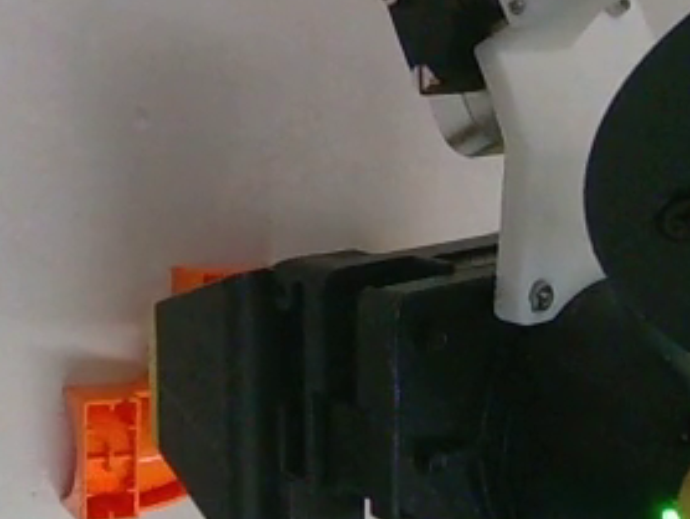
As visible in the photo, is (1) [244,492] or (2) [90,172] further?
(2) [90,172]

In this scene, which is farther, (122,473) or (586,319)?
(122,473)

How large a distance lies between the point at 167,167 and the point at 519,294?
120 mm

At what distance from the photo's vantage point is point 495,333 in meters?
0.187

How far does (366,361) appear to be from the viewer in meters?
0.180

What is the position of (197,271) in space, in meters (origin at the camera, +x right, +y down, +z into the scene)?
(-0.041, 0.003, 0.268)

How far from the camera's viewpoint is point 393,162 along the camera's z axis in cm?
31.0

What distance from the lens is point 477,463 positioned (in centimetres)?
18.8

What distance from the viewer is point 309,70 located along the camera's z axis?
0.291 meters

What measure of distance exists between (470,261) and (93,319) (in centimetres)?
10.9

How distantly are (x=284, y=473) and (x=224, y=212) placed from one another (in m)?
0.098

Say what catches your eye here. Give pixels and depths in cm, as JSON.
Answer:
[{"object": "arch", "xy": [117, 453], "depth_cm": 24.9}]

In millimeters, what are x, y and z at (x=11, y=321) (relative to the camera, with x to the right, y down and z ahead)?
(-86, 17, 247)

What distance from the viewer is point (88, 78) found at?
0.253 m

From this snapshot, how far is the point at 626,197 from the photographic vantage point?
106mm

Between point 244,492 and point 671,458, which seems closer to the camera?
point 671,458

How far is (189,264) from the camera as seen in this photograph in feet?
0.899

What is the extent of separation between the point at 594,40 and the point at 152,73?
12.5 centimetres
